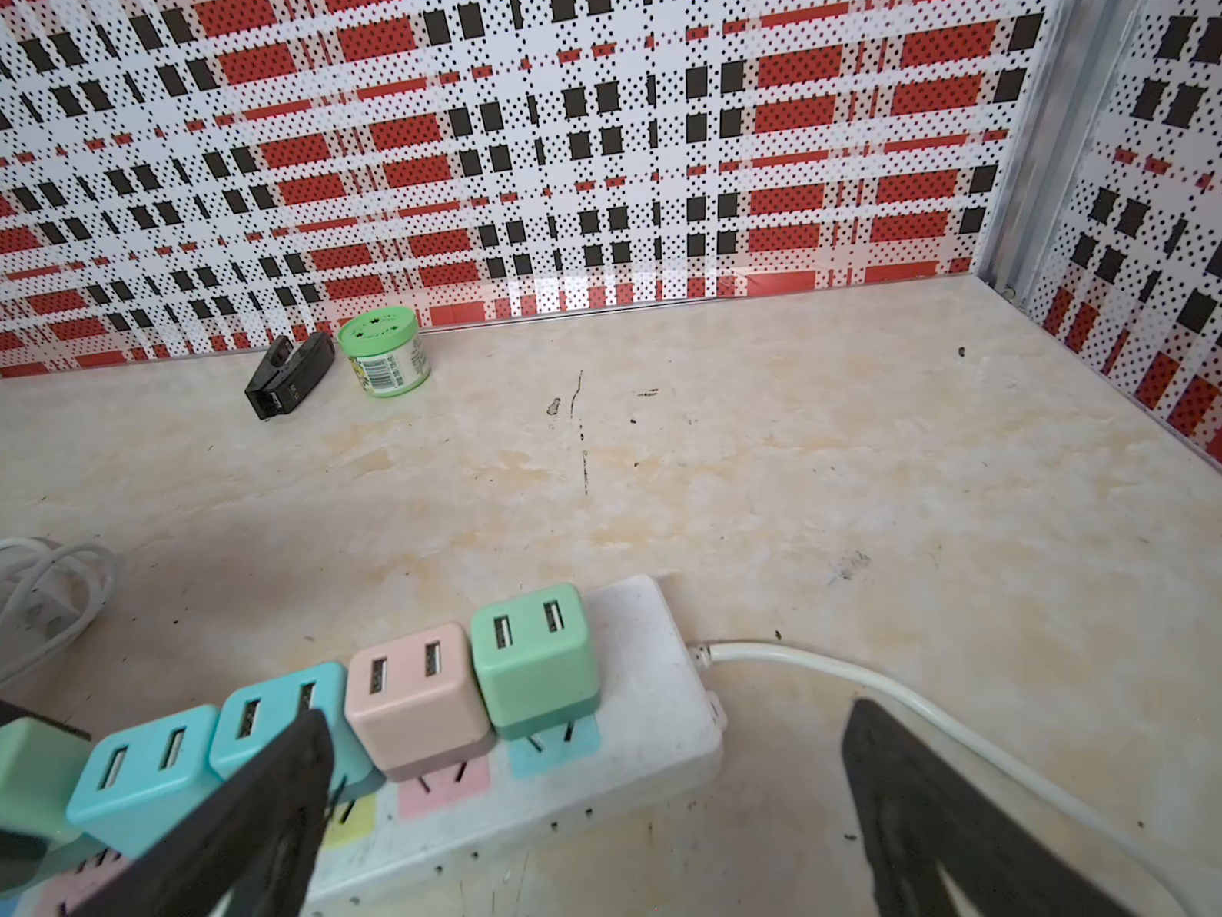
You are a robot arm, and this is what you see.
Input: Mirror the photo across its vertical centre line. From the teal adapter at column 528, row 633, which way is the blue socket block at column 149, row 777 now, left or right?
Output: Right
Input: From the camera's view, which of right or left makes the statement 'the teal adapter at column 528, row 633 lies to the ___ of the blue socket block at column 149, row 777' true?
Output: Right
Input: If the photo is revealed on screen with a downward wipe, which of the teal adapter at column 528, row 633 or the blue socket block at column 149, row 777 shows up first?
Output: The teal adapter
